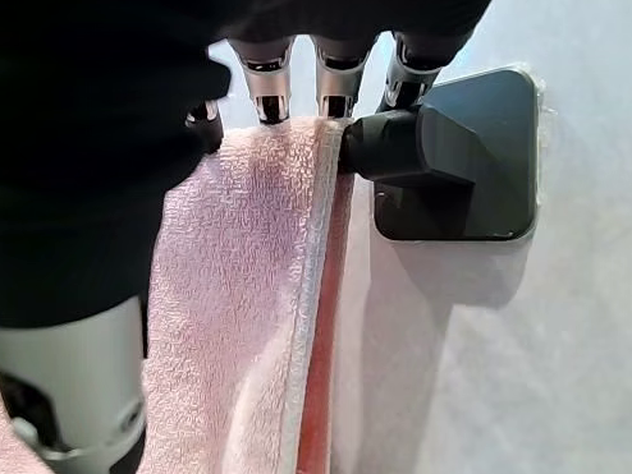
1. What's farther from the viewpoint: the spot at (529,178) or the spot at (296,334)?
spot at (529,178)
2. What's farther from the viewpoint: the spot at (393,133) or the spot at (65,455)?
spot at (393,133)
3. What's farther from the viewpoint: the spot at (316,28) or the spot at (548,77)?
spot at (548,77)
4. Estimate the distance between the camera and the spot at (480,42). Use metres. Just the number.
0.222
